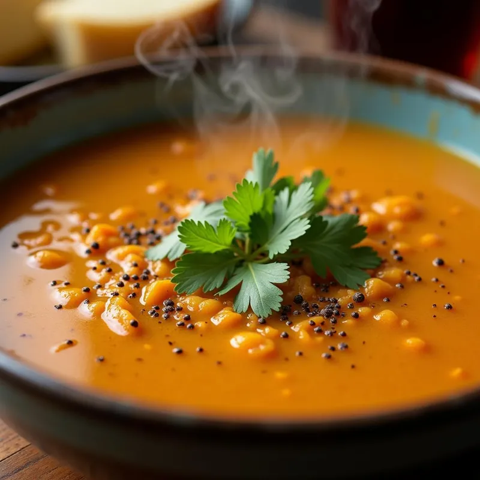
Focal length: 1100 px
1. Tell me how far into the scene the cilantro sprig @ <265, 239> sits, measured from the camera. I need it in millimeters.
339 mm
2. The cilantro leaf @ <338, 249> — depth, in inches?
13.5 in
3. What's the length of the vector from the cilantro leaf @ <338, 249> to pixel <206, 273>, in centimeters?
4.3 cm
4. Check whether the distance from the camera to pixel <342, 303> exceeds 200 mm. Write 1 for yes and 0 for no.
1
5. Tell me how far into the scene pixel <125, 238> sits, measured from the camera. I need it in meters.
0.367 m
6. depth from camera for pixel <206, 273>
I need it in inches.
13.1 in
